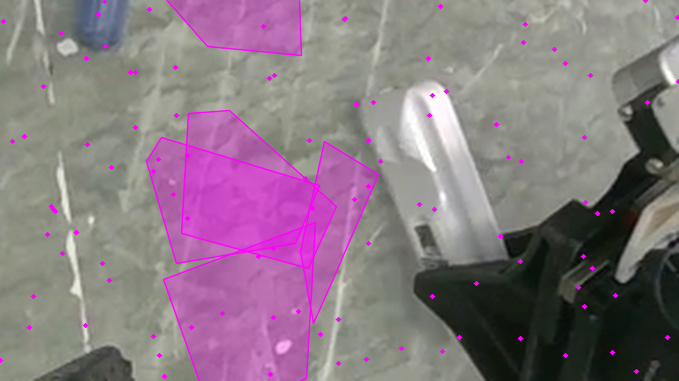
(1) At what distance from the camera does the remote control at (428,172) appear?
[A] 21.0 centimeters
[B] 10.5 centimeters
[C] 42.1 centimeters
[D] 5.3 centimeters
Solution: C
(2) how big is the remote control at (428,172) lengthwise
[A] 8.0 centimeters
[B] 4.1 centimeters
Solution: A
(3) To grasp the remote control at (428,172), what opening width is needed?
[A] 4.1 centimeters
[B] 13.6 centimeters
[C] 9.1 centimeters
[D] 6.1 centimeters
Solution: A
